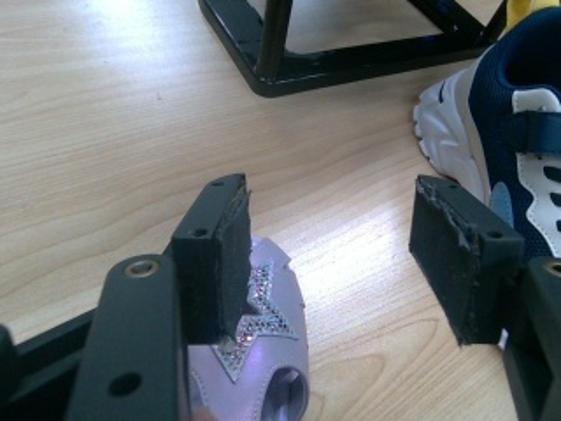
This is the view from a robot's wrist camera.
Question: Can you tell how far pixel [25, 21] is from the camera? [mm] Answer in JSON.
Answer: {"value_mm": 281}

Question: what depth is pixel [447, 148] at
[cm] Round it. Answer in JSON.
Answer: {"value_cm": 25}

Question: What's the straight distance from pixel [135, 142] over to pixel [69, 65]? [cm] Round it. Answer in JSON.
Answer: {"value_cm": 8}

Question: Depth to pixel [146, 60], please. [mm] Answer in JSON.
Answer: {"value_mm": 280}

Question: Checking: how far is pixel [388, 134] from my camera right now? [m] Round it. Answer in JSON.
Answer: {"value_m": 0.28}

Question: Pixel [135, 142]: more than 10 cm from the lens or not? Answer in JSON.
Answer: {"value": true}

